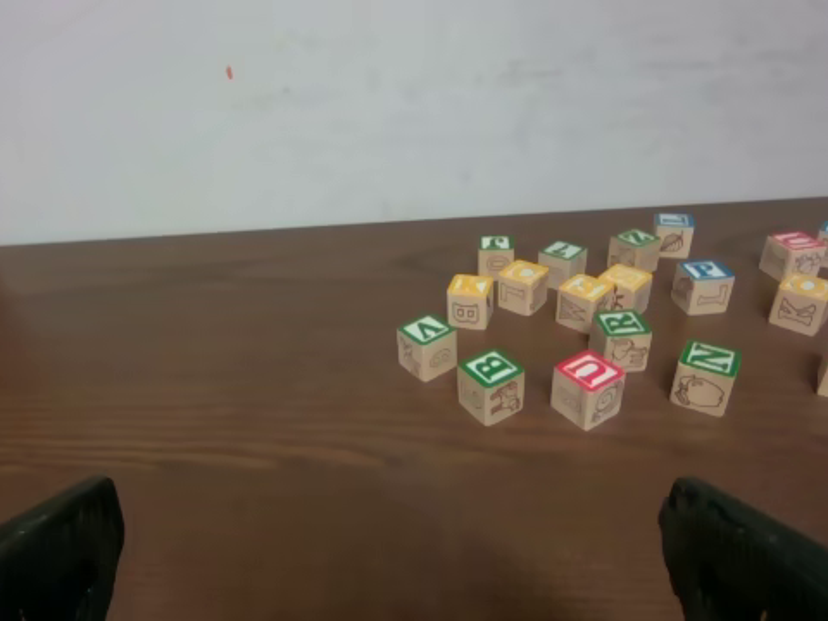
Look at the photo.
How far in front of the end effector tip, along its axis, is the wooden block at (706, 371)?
20.1cm
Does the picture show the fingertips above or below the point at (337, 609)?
above
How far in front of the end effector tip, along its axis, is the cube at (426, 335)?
25.6cm
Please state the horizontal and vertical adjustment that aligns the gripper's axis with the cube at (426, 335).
right by 2.6cm and down by 10.6cm
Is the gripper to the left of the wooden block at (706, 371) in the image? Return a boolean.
true
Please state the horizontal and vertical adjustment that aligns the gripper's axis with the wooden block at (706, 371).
right by 18.3cm and down by 9.9cm
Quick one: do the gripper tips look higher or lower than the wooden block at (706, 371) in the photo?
lower
